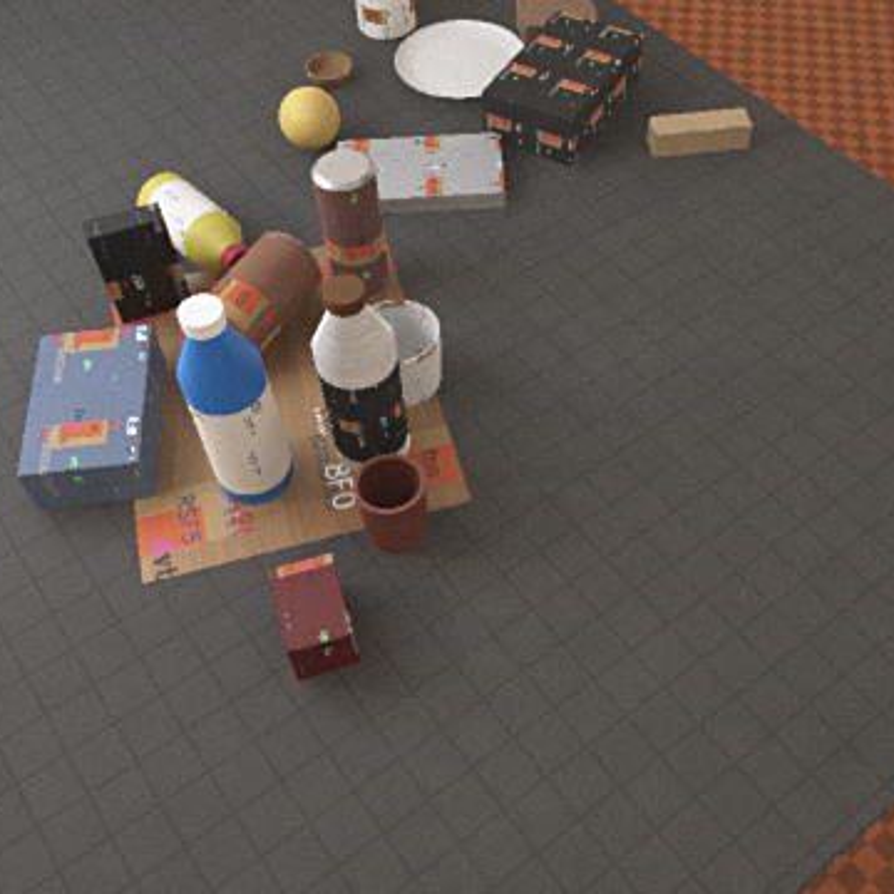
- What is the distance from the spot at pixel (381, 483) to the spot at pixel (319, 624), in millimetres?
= 132
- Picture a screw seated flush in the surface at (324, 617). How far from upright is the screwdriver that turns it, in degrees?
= 0
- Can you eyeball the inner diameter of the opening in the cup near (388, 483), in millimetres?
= 46
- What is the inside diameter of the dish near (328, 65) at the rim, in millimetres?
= 46
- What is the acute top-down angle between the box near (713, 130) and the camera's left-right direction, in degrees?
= 6
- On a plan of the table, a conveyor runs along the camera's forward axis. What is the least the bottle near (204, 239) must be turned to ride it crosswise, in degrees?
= 47
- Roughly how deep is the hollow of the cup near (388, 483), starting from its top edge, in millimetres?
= 55
